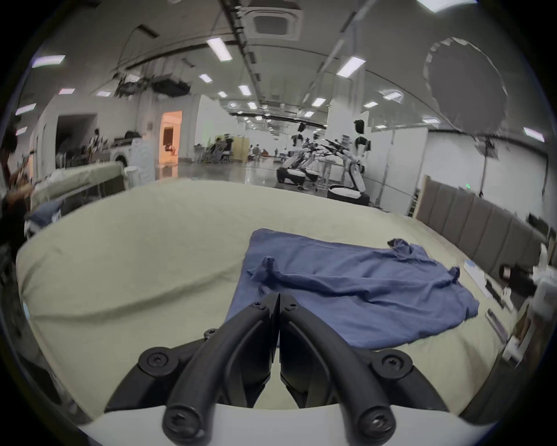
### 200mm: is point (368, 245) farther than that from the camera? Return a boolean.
true

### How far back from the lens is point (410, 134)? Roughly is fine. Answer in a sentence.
The distance from the camera to point (410, 134) is 2123mm.

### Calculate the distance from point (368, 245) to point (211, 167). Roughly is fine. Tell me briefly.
Straight-line distance, point (368, 245) to point (211, 167): 6329mm.

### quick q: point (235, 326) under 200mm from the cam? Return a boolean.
true

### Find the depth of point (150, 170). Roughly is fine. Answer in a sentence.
The depth of point (150, 170) is 2078mm.

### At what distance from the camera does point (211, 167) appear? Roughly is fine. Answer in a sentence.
Point (211, 167) lies at roughly 5691mm from the camera.

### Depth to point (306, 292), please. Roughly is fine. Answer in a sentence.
Point (306, 292) appears at a camera distance of 254mm.

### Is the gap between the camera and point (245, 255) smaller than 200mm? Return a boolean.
false

